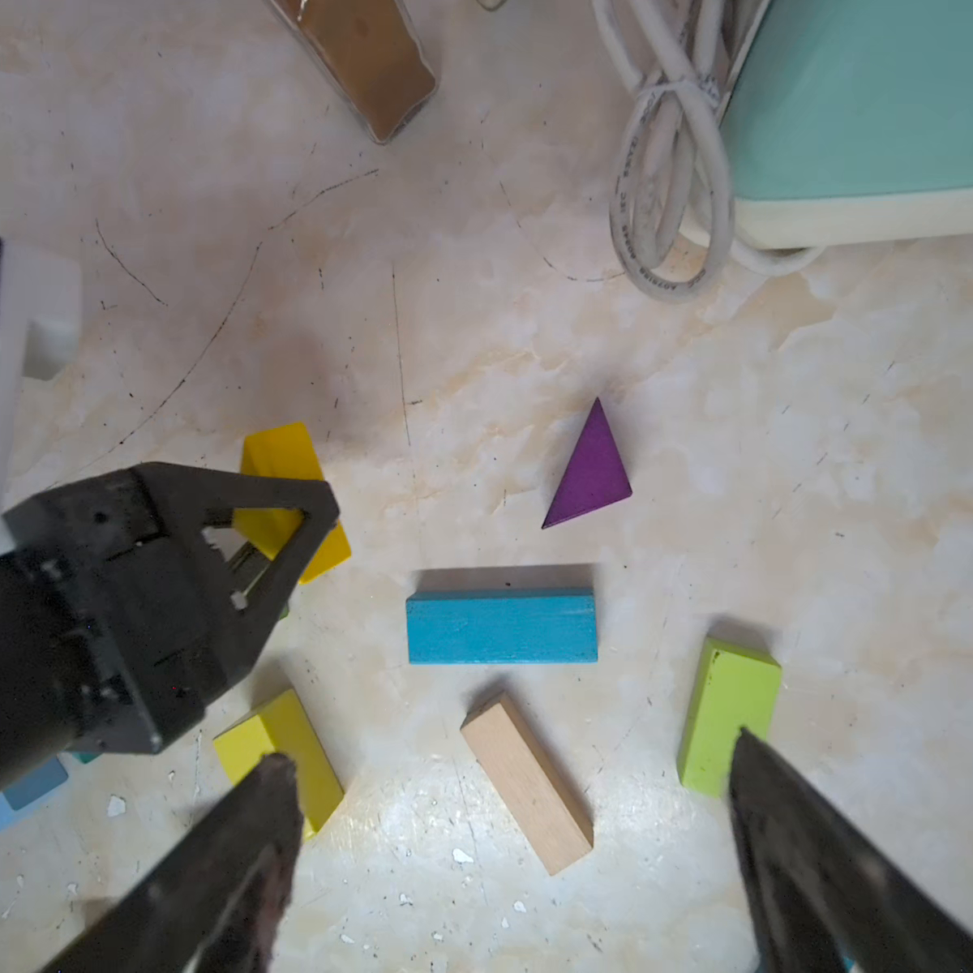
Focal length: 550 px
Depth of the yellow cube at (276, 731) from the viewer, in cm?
26.3 centimetres
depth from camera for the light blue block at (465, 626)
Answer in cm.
25.7 centimetres
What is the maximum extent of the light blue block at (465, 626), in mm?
89 millimetres
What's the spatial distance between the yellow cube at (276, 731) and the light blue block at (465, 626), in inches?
4.1 inches
